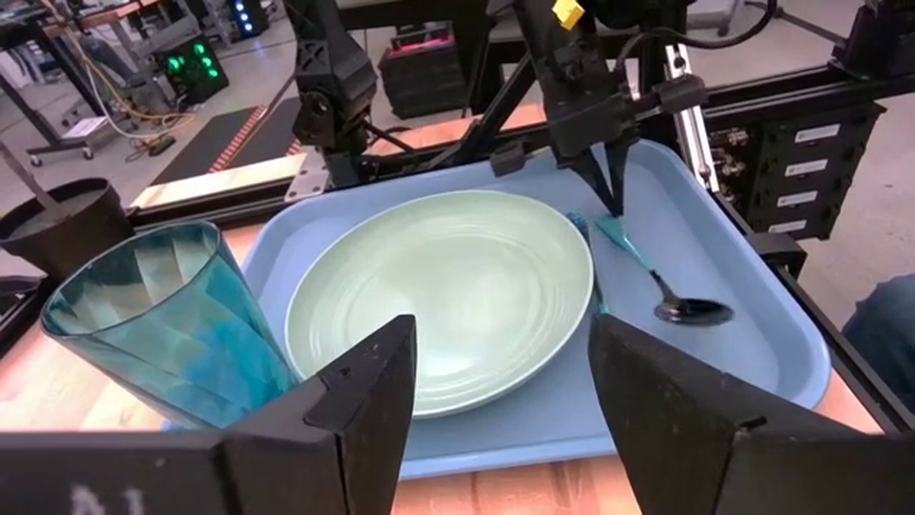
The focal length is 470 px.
the cup near [153, 312] separation from fingertips ... 185 mm
the spoon near [688, 312] distance along gripper axis ... 202 mm
forward gap from the fingertips along the tool axis to the plate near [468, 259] ... 302 mm
the spoon near [688, 312] left/right of gripper ... right
TCP lateral offset to the plate ... 5 mm left
